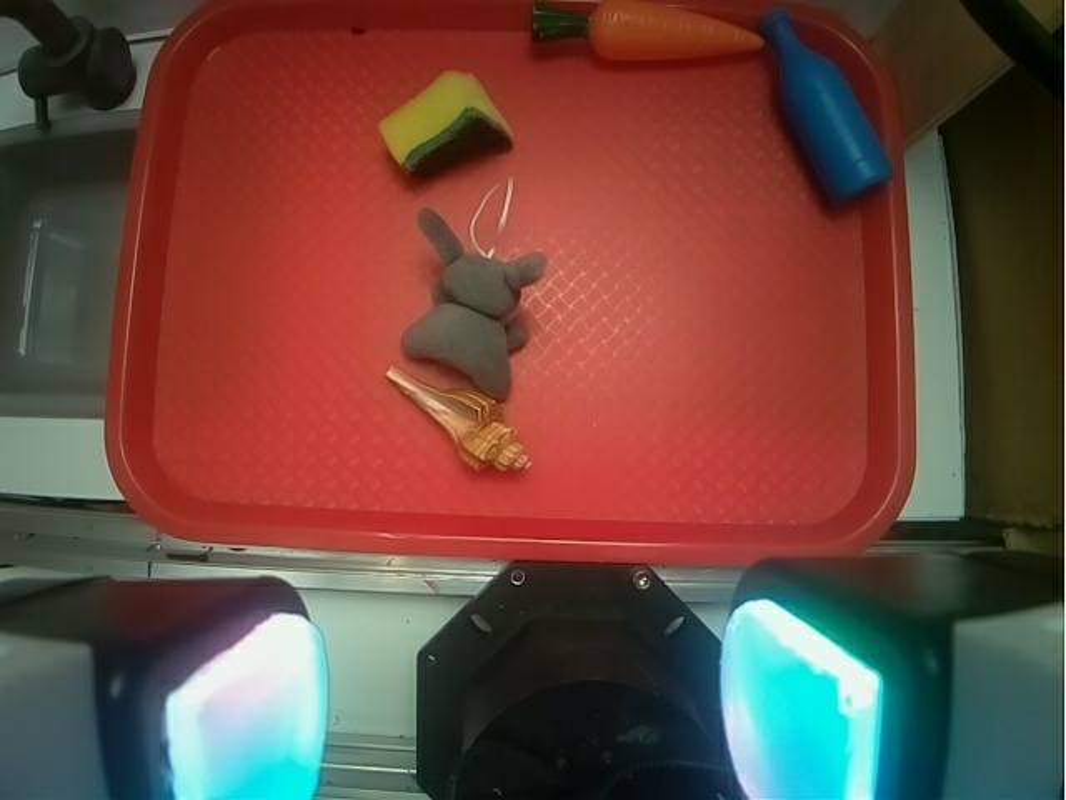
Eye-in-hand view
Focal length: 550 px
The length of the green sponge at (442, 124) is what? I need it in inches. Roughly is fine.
2 in

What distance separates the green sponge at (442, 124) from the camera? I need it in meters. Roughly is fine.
0.26 m

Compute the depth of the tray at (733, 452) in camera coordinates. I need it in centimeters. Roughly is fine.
28 cm

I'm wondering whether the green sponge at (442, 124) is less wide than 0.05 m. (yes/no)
Yes

